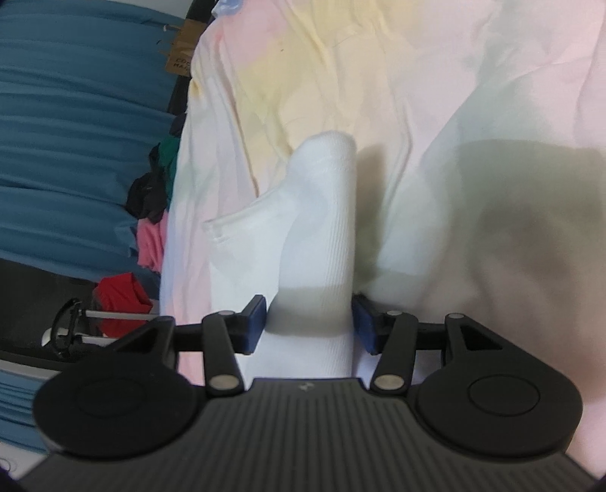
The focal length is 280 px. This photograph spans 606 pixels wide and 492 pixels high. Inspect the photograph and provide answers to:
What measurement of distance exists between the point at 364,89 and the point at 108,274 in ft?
5.058

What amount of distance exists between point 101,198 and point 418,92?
61.39 inches

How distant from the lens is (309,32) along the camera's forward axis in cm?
24.1

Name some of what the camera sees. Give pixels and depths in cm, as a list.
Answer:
- pastel bedsheet [435,94]: 14.5 cm

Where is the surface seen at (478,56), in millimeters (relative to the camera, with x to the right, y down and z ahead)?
(103, -110, 119)

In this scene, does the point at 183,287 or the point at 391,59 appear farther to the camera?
the point at 183,287

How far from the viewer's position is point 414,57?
15.5 centimetres

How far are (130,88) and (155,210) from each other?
0.723 metres

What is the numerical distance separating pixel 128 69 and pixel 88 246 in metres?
0.973

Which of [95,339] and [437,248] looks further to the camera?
[95,339]

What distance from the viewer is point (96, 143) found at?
1092 millimetres

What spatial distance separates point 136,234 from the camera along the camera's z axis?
1248 mm

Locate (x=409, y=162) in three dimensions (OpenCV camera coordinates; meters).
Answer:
(0.061, -0.046, 0.158)

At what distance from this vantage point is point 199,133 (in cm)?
41.4

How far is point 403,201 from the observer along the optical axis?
0.157 m

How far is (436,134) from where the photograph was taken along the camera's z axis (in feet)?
0.479

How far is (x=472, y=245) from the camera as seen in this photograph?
0.420 feet

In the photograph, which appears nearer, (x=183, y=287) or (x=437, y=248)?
(x=437, y=248)
